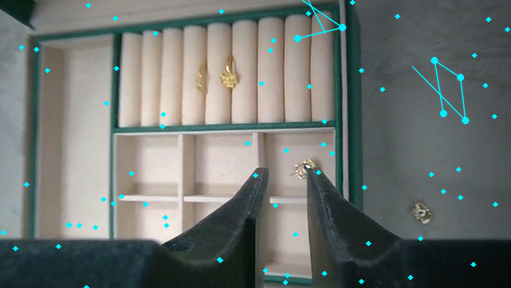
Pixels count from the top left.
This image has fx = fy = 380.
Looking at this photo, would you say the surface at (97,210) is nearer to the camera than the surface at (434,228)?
no
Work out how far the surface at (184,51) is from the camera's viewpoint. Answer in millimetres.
roughly 239 mm
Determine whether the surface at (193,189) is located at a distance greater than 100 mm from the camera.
yes
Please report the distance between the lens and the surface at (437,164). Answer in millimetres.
roughly 234 mm
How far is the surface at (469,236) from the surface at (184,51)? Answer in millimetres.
roughly 214 mm
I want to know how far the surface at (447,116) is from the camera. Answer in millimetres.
roughly 233 mm
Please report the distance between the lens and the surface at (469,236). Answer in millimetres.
roughly 227 mm
